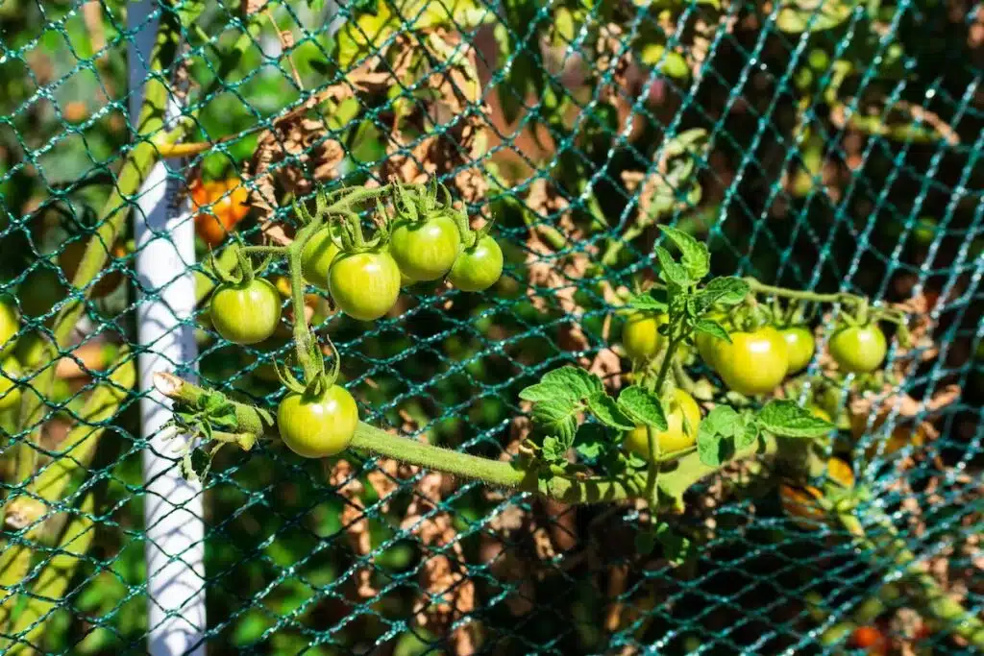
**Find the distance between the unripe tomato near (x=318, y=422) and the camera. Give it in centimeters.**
Approx. 58.6 centimeters.

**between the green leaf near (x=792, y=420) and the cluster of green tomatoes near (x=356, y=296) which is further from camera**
The green leaf.

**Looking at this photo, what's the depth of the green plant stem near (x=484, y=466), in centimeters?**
Approx. 66.0 centimeters.

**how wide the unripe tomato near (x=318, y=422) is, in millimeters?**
Approx. 30 millimeters.

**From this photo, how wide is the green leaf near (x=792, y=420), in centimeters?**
Approx. 1.5 centimeters.

